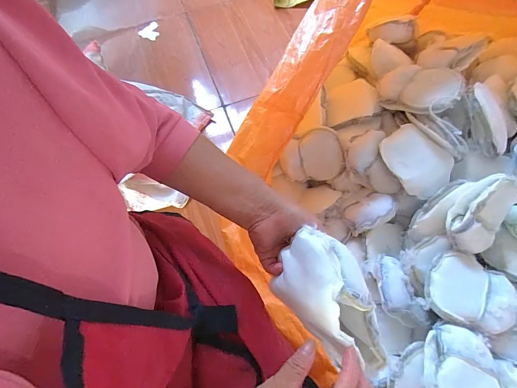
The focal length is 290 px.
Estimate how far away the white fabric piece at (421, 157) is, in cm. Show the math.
Endpoints: (395, 130), (440, 189)
Real span: about 17.3 cm
Span in the image = sqrt((440 - 395)^2 + (189 - 130)^2) = 74 px
Distance = focal length * real span / span in the image = 290 * 17.3 / 74 = 67.8 cm
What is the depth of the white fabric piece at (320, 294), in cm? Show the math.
Endpoints: (286, 247), (383, 363)
Real span: about 16.7 cm
Span in the image = sqrt((383 - 286)^2 + (363 - 247)^2) = 151 px
Distance = focal length * real span / span in the image = 290 * 16.7 / 151 = 32.1 cm
